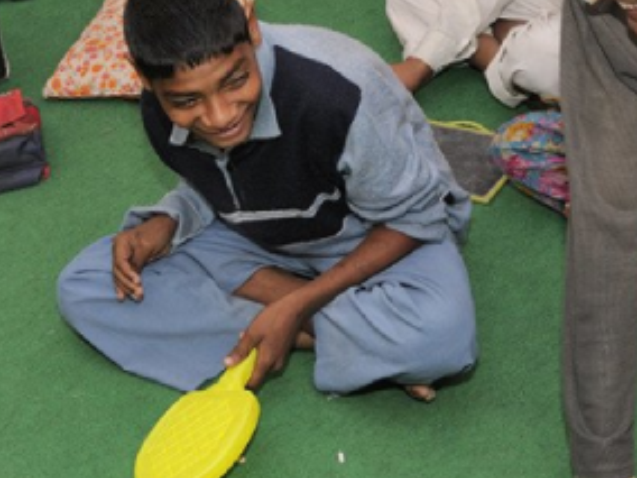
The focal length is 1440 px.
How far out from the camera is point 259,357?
7.89 feet

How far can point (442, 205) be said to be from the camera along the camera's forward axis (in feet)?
8.11

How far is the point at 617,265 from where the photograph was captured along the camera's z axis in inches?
79.3

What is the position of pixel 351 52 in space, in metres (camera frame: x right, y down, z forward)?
(0.05, -0.31, 2.36)

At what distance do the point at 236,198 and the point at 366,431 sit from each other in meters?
0.45

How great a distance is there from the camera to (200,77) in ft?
6.89

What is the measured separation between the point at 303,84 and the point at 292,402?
0.56 m

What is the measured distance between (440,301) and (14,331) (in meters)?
0.82

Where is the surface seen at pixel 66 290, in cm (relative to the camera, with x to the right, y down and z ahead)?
(-44, 9, 256)

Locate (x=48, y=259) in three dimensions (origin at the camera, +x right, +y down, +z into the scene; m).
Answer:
(-0.53, 0.04, 2.86)

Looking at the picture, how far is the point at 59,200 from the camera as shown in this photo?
3038 millimetres

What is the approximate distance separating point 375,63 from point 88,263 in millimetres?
629

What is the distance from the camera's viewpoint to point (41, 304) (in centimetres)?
274

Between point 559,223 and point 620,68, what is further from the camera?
point 559,223

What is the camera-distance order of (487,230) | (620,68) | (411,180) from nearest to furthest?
(620,68) < (411,180) < (487,230)

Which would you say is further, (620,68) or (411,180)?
(411,180)

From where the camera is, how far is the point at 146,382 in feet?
8.34

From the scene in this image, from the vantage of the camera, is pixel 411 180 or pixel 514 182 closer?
pixel 411 180

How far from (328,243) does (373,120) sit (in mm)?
297

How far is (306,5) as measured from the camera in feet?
12.1

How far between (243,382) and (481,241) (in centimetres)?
67

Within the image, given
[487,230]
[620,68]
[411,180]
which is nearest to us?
[620,68]

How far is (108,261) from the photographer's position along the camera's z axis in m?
2.56
